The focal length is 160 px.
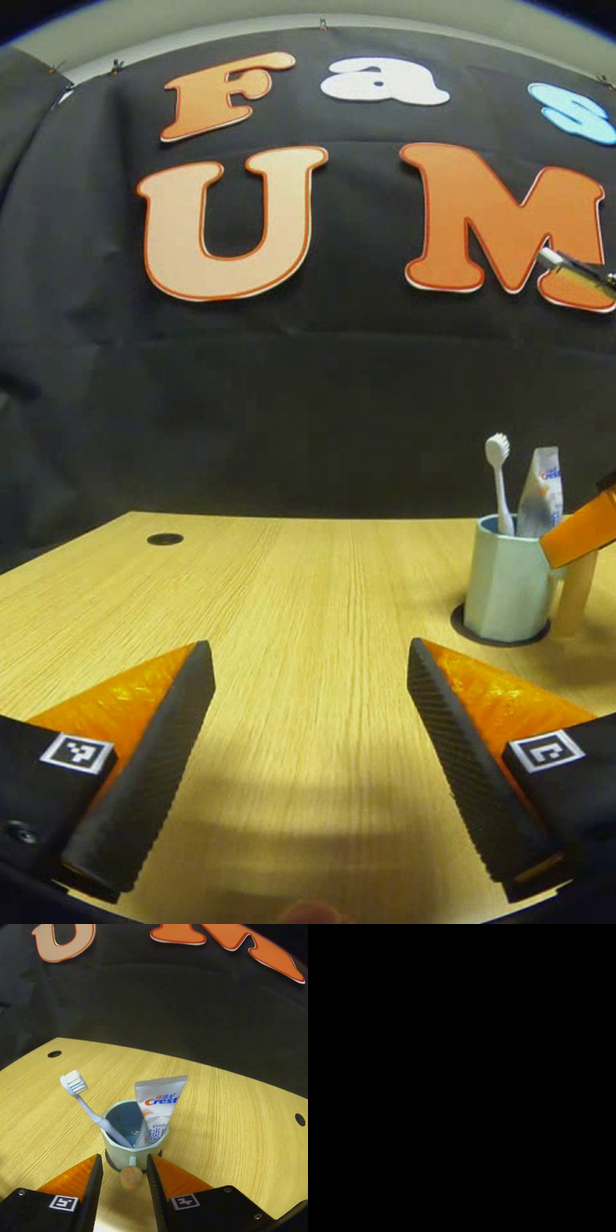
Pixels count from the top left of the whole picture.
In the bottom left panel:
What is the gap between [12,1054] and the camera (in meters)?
0.472

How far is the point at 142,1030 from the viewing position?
0.410 meters

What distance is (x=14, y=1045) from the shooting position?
459 mm

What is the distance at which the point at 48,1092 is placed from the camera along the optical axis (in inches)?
11.18

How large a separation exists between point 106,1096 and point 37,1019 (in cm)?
45.9

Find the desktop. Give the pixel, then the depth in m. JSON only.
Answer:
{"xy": [239, 1130], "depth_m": 0.256}

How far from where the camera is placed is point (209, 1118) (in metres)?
0.277

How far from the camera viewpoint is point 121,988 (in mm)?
329

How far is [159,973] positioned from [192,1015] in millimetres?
130

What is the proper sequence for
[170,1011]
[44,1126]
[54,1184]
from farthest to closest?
1. [170,1011]
2. [44,1126]
3. [54,1184]

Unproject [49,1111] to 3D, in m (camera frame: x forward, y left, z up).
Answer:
(0.245, 0.192, -0.070)

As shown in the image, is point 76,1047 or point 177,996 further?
point 76,1047

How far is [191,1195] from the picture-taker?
0.214ft

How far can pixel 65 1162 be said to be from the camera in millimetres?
173

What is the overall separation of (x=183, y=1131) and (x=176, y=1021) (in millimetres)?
272

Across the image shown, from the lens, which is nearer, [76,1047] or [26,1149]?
[26,1149]

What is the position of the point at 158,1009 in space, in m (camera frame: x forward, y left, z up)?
(0.348, -0.017, 0.183)

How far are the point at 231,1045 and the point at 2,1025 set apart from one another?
0.793 m
